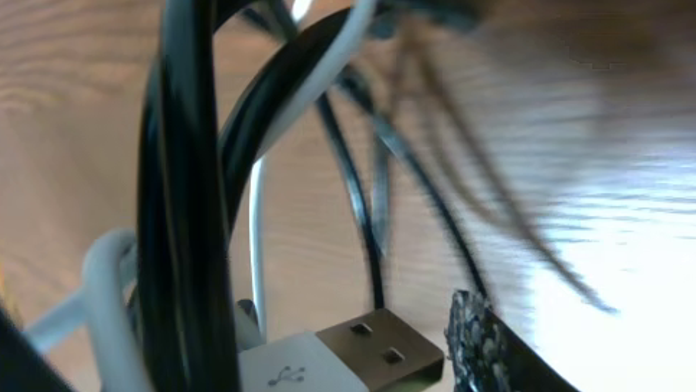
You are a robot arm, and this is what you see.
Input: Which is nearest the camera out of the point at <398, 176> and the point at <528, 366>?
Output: the point at <528, 366>
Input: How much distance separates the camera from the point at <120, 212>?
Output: 337 mm
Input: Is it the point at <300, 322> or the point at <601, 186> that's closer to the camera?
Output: the point at <601, 186>
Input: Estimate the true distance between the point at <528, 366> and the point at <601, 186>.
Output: 77 mm
